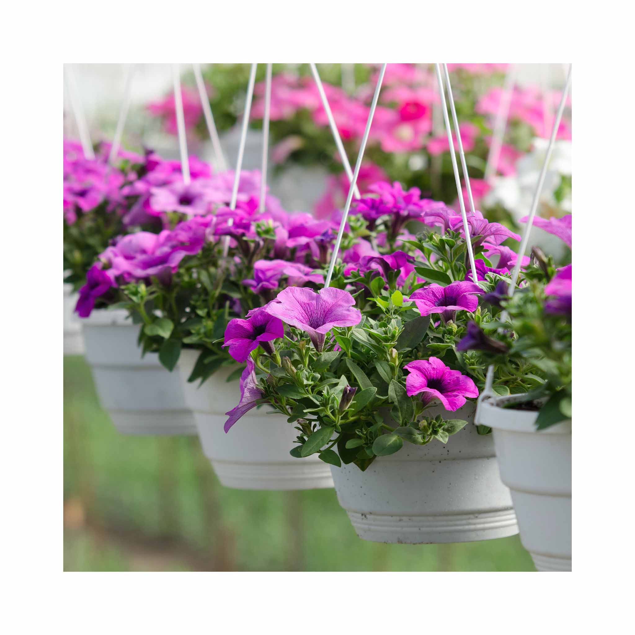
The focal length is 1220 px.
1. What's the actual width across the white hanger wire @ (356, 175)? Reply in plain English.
The real width of the white hanger wire @ (356, 175) is roughly 4 mm.
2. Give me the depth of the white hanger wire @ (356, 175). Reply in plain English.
The z-distance from the camera to the white hanger wire @ (356, 175) is 1152 mm.
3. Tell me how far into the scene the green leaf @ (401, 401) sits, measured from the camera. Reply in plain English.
Along the camera's viewing axis, the green leaf @ (401, 401) is 1049 mm out.
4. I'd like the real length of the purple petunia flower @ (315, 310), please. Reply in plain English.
The real-world length of the purple petunia flower @ (315, 310) comes to approximately 81 mm.
